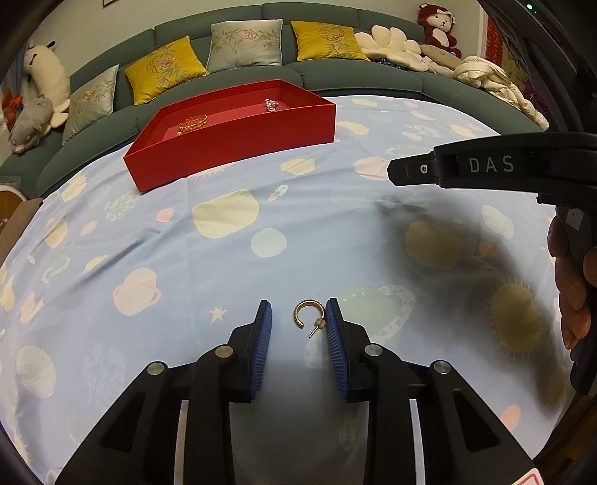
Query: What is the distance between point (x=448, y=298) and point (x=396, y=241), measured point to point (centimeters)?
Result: 5.4 centimeters
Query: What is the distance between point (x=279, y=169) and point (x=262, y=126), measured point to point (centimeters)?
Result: 5.2 centimeters
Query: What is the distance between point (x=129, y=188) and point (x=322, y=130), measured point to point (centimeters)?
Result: 24.5 centimeters
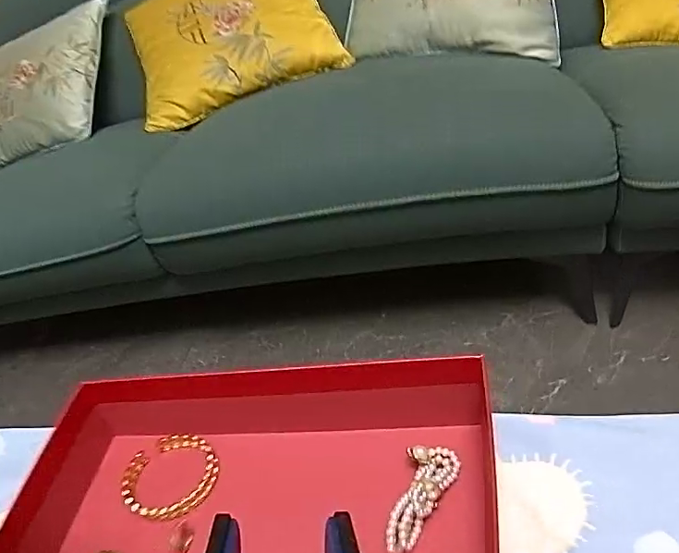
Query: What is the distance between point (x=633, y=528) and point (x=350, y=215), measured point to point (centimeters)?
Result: 58.5 centimeters
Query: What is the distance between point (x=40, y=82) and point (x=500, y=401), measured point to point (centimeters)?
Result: 115.3 centimeters
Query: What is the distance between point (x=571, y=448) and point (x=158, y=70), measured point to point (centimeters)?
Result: 107.3 centimeters
